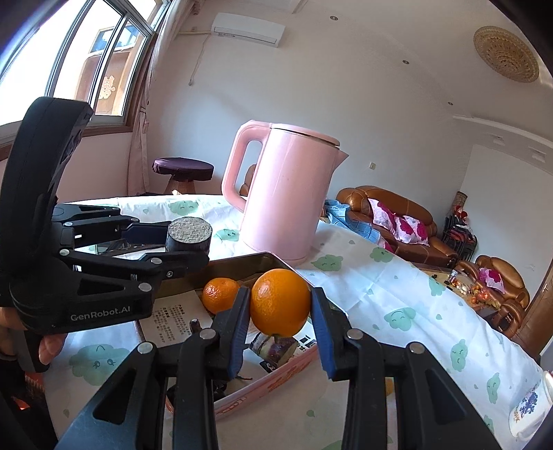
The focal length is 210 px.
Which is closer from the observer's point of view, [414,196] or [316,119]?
[316,119]

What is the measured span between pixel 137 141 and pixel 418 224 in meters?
3.576

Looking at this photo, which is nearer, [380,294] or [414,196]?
[380,294]

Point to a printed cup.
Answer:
(529, 412)

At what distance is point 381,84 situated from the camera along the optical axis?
6.829ft

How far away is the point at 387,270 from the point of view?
362 millimetres

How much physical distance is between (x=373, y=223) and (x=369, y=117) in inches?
56.83

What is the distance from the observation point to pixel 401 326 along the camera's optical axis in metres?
0.279

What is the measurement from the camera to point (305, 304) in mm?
110

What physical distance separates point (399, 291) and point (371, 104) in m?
2.834

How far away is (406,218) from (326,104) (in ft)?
6.009

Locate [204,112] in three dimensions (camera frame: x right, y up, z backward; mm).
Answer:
(-813, 1370, -1915)

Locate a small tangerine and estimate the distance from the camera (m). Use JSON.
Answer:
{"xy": [220, 294], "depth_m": 0.211}

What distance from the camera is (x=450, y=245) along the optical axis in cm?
288.6

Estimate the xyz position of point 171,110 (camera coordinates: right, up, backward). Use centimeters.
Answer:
(-118.4, 139.7, -180.2)

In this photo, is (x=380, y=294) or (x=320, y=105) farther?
(x=320, y=105)

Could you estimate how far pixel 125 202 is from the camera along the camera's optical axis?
334 millimetres

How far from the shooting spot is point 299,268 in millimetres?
370

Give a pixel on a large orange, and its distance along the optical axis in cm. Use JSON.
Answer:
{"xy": [280, 301], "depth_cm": 10.7}

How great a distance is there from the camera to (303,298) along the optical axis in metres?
0.111
